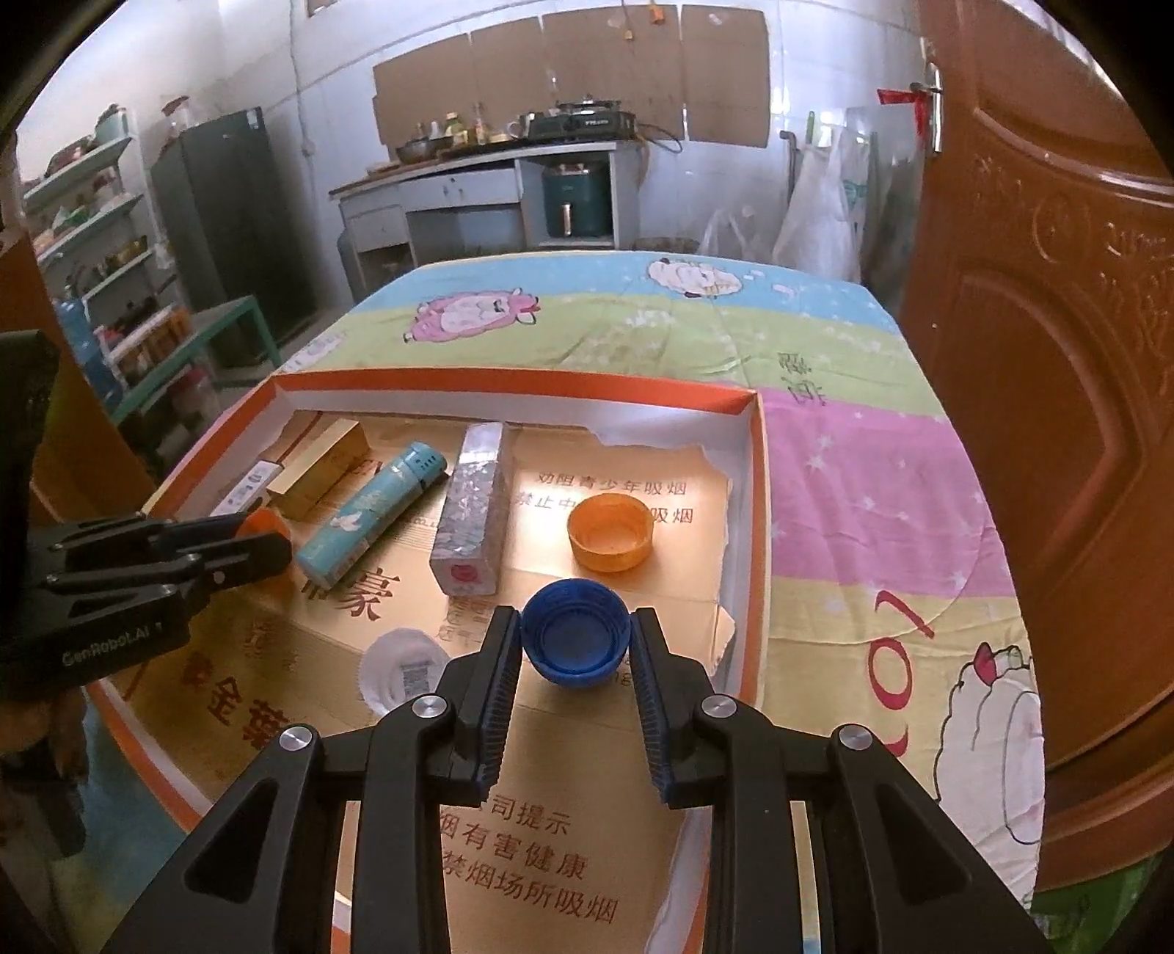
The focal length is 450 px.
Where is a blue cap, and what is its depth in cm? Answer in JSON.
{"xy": [577, 627], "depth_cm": 13.0}
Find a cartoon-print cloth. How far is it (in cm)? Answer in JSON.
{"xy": [894, 610], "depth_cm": 14.0}
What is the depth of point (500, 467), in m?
0.180
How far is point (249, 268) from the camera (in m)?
1.763
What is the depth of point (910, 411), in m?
0.222
